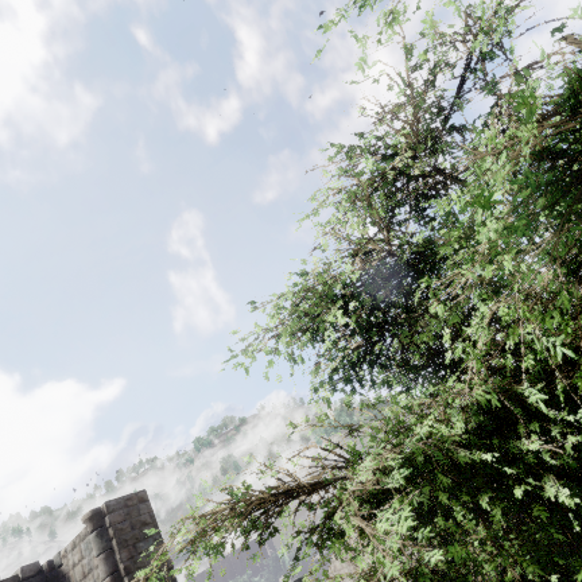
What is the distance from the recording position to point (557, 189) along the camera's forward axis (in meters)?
1.78

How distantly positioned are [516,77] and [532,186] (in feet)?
1.85

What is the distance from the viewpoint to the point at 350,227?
5151 mm

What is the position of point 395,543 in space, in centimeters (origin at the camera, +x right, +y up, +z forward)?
(56, -136, 222)

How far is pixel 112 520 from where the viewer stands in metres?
11.8

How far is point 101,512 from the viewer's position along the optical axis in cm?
1208

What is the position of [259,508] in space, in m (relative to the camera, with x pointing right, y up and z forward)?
(-0.22, -1.59, 3.06)

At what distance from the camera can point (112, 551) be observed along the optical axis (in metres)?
11.6

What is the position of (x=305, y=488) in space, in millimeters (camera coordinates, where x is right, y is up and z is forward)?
(124, -1603, 3402)

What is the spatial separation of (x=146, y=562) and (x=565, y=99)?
13.8 m

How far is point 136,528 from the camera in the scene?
39.7ft

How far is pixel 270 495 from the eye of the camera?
3106mm

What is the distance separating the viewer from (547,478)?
7.92 ft

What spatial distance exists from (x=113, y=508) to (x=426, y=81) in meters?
13.0

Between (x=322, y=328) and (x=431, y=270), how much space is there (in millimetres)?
1229

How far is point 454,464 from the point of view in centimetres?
287

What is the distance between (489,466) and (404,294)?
2.01 metres
